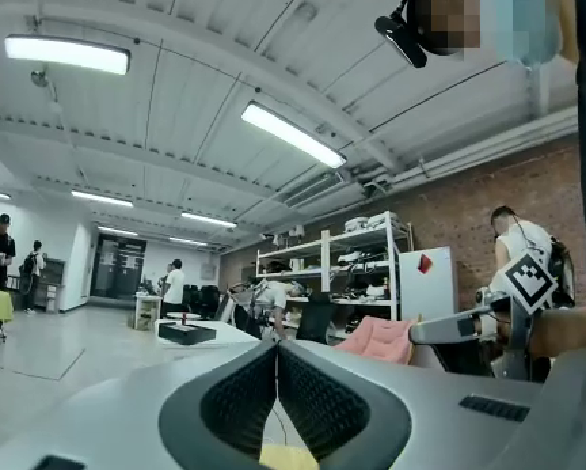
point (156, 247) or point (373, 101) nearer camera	point (373, 101)
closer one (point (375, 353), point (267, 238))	point (375, 353)
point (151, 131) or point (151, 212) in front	point (151, 131)
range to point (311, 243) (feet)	11.0
